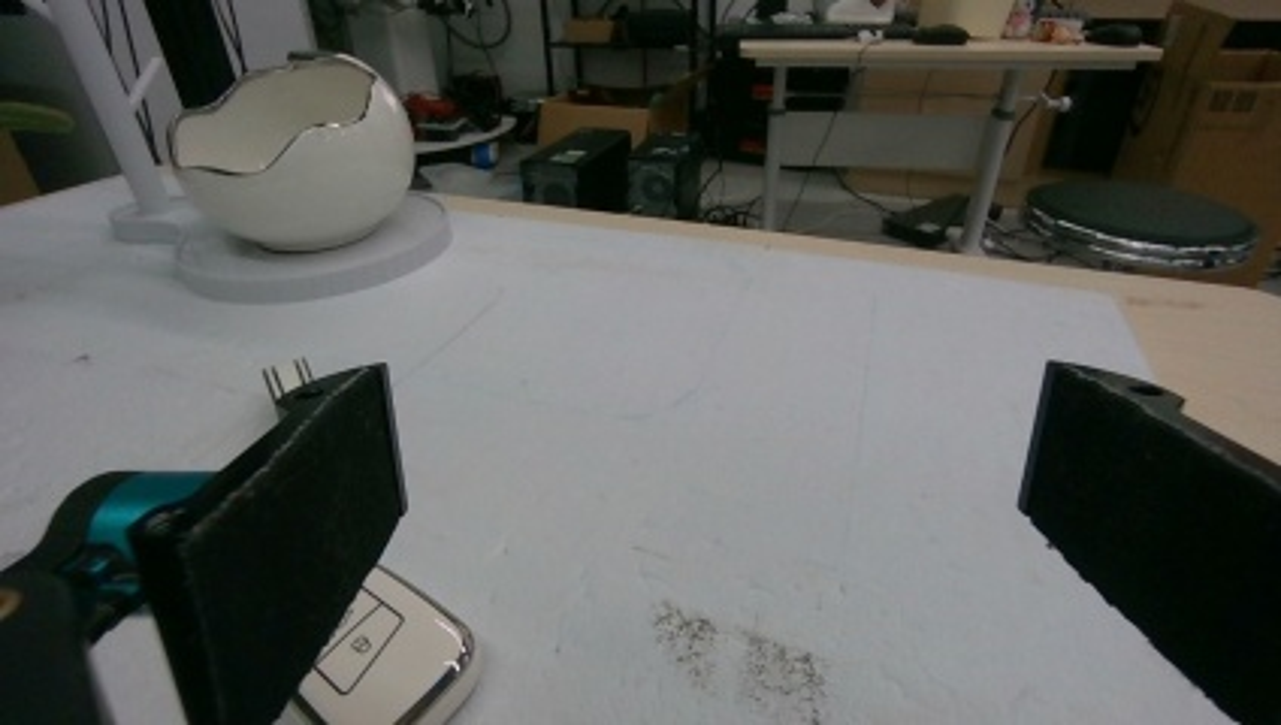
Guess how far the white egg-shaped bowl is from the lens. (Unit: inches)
13.7 inches.

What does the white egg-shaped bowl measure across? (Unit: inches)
5.0 inches.

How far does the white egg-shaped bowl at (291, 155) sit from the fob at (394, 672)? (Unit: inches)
11.5 inches.

